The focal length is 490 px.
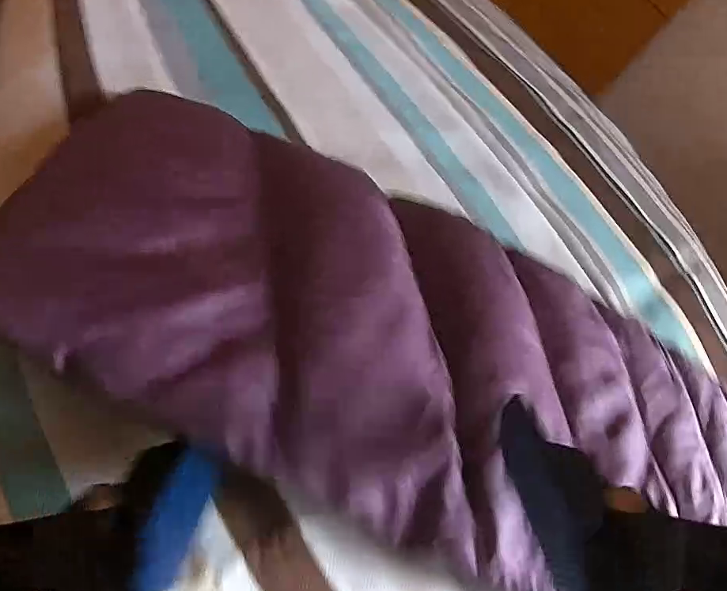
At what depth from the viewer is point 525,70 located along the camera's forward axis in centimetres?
41.2

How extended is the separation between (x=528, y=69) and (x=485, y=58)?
8.2cm

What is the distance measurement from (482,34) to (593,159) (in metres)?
0.177

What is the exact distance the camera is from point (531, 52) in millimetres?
481

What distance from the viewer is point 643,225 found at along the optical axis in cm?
32.5

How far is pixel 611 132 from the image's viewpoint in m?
0.439

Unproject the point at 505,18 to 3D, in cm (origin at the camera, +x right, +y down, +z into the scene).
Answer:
(18.7, -35.9, 54.2)

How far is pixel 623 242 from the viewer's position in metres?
0.287

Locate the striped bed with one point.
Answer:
(347, 69)

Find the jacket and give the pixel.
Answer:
(717, 426)

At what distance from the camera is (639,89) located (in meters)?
1.303

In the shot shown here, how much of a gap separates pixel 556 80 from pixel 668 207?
18.0cm

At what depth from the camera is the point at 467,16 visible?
44.3cm

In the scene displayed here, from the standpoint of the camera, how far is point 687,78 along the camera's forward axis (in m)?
1.163

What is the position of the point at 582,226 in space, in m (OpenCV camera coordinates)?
(0.131, -0.041, 0.269)
